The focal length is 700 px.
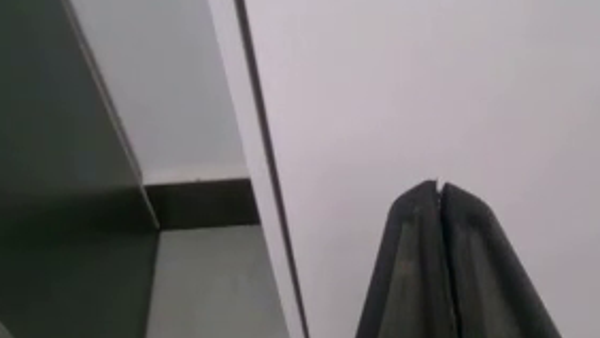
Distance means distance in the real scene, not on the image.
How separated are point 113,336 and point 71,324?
81 mm

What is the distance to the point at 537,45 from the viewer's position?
0.28 meters

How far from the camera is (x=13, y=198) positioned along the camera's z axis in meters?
0.47

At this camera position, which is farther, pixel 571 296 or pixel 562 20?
pixel 571 296

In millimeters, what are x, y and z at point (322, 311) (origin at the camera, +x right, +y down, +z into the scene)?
(14, 90, 431)

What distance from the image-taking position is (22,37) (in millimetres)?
501

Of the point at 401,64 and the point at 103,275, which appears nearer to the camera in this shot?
the point at 401,64

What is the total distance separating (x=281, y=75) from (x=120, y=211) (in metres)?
0.40

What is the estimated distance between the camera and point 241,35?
284 mm

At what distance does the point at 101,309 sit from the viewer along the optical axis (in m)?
0.59

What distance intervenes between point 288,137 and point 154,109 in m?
0.36

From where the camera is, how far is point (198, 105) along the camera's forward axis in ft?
2.15

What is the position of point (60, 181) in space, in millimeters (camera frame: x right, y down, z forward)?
(-175, 11, 537)

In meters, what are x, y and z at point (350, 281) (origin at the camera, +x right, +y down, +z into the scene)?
(0.030, 0.067, 0.407)

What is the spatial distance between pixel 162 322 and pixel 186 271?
6.1cm

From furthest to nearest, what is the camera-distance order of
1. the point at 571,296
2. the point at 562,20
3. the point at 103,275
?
the point at 103,275 > the point at 571,296 > the point at 562,20

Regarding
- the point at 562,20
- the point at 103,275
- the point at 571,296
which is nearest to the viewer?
the point at 562,20

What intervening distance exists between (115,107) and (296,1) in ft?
1.38

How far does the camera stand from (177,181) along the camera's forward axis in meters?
0.72

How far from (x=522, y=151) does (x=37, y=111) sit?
13.60 inches

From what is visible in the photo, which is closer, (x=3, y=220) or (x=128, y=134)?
(x=3, y=220)

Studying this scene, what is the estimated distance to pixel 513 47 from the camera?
0.28 m

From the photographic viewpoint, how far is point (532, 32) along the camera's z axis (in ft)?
0.91
